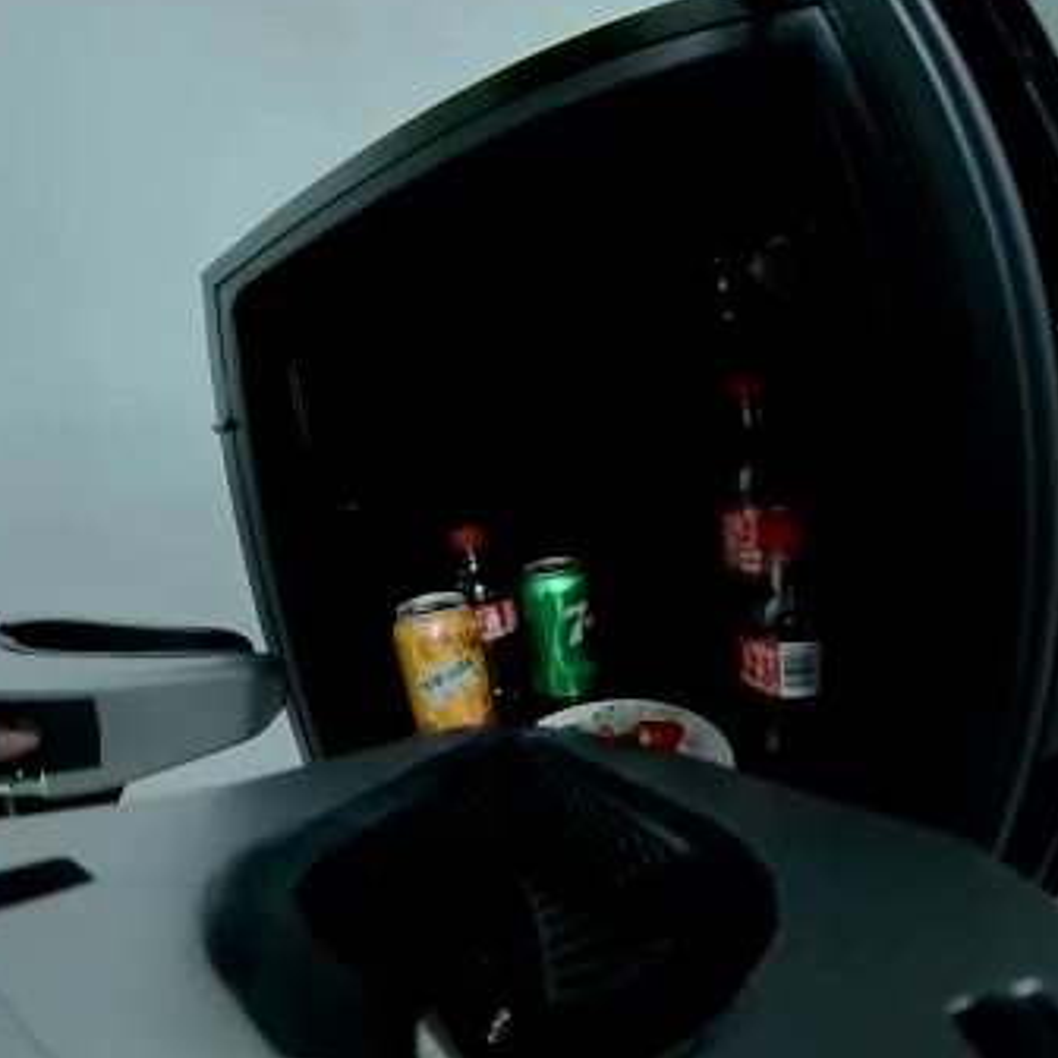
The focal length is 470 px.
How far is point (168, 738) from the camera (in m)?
0.111
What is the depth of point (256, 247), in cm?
24.2
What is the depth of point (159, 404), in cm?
48.6
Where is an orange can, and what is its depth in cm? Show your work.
Position in the image: (439, 647)
Edge pixels: (405, 671), (482, 654)
Apparent size = sqrt((482 - 405)^2 + (671 - 654)^2) = 79 px
True size: about 5.6 cm
Distance = focal length * true size / apparent size = 470 * 5.6 / 79 = 33.3 cm
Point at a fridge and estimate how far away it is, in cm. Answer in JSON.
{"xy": [754, 105], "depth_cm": 13.7}
